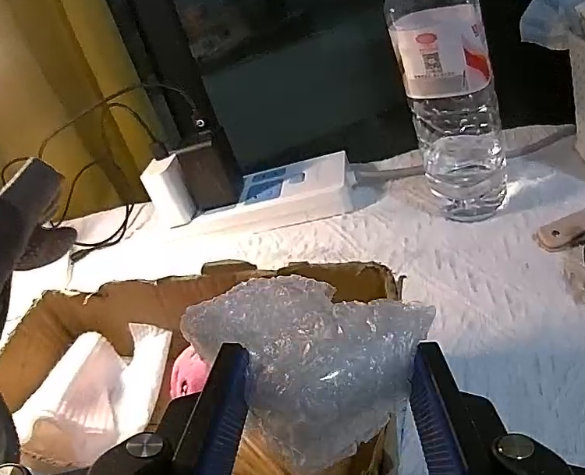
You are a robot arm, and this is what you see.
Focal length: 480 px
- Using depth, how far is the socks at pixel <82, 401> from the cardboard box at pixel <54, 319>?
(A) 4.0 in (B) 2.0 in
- A
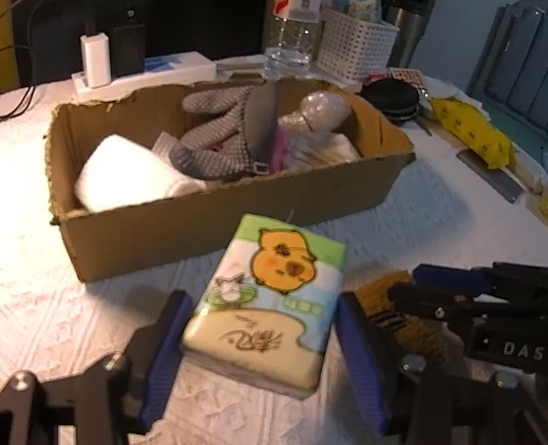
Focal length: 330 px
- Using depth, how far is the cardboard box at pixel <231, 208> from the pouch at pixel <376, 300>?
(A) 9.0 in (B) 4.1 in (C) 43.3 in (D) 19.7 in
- B
